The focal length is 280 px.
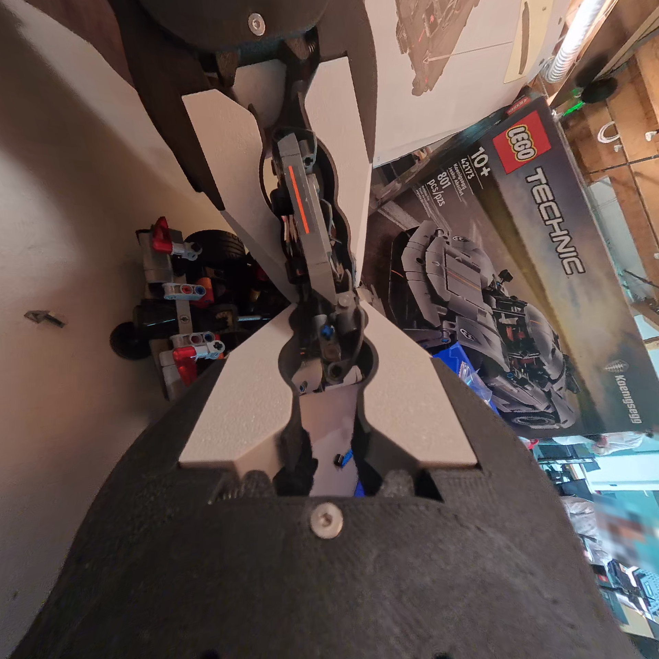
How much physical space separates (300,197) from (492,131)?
303mm

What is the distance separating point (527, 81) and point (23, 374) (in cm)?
45.9

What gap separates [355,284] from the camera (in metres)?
0.162

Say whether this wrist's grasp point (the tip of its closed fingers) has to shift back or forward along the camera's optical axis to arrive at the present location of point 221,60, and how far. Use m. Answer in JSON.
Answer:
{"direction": "back", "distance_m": 0.049}

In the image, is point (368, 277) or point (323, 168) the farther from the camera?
point (368, 277)

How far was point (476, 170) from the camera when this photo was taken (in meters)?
0.307

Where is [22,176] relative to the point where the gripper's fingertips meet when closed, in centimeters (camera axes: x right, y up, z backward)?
(-17.2, 7.0, -0.2)

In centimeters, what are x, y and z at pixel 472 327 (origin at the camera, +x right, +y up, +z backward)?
(19.1, 0.3, -36.8)

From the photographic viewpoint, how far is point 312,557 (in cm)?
4.5

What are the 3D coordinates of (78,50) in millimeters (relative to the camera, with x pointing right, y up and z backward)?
(-186, 207, -205)

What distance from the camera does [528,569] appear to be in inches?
1.73

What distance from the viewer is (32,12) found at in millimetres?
189

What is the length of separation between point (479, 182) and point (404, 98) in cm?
14.0

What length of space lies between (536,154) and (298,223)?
12.40 inches

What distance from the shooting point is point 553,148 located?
272mm

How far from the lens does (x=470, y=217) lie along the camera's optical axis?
1.066 ft

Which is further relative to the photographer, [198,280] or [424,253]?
[424,253]

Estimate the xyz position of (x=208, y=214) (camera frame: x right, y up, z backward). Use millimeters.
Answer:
(-108, 102, -245)

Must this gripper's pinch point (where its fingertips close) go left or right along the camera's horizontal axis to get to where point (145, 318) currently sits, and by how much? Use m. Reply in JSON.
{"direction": "left", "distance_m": 0.099}

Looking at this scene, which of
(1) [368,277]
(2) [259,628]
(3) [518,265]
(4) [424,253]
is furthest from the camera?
(1) [368,277]

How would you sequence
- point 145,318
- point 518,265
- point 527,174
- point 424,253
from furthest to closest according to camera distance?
1. point 424,253
2. point 518,265
3. point 527,174
4. point 145,318

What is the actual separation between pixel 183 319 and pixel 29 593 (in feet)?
0.420

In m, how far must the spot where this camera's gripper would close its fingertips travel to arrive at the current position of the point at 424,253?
0.260

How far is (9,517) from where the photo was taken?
0.113 meters

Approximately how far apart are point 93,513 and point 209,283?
0.483 ft

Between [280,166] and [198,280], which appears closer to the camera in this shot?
[280,166]

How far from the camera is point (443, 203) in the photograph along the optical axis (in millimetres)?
333
